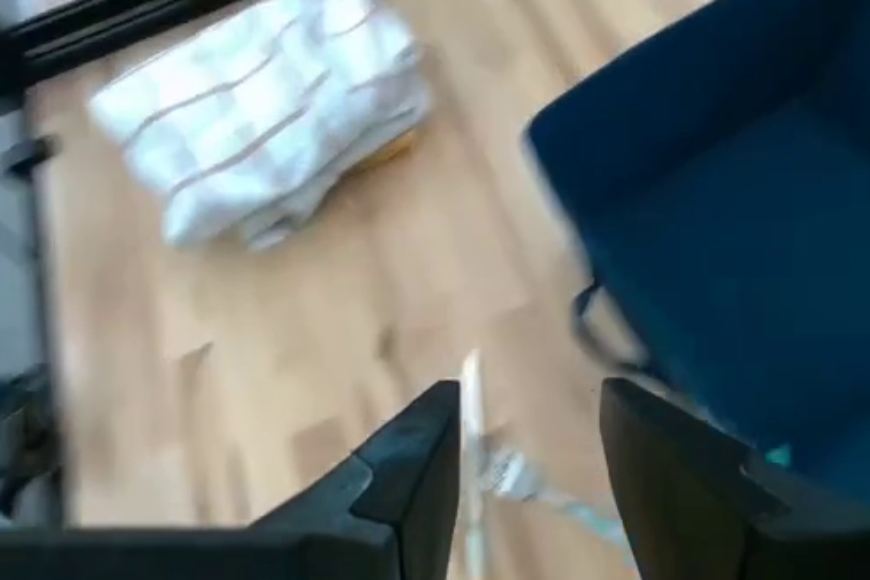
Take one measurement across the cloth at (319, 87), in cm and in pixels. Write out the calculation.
Real size ≈ 24.5 cm
Edges: (149, 187), (412, 34)
Apparent size = √((412 − 149)² + (187 − 34)²) = 304 px
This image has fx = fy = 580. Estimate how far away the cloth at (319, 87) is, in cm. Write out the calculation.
Distance from the camera = focal length × real size ÷ apparent size = 580 × 24.5 ÷ 304 = 46.7 cm
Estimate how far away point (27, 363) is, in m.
0.506
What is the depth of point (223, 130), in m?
0.466
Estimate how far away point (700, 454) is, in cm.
7.4
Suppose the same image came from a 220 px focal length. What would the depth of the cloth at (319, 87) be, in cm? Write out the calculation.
Distance from the camera = focal length × real size ÷ apparent size = 220 × 24.5 ÷ 304 = 17.7 cm
